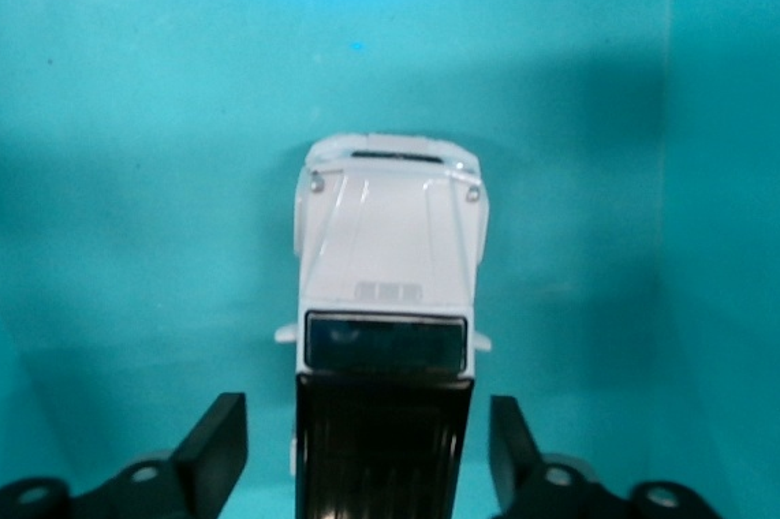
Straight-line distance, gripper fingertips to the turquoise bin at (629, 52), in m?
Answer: 0.134 metres
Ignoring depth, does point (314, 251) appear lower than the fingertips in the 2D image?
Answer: no
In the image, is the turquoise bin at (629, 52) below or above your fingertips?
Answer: above
